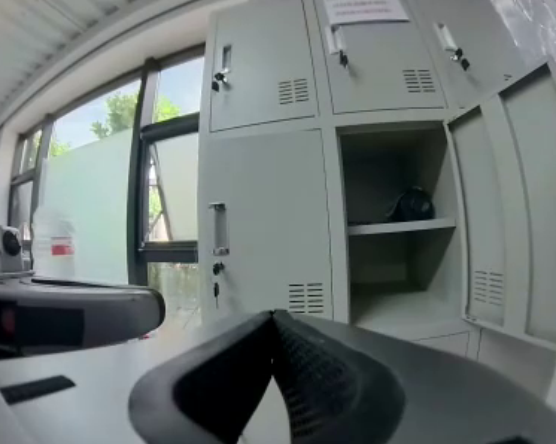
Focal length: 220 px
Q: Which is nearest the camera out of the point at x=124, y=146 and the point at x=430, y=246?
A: The point at x=430, y=246.
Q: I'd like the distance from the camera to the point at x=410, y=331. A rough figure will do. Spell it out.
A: Fifteen inches.
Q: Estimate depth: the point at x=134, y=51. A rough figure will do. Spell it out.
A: Fifty-one inches.
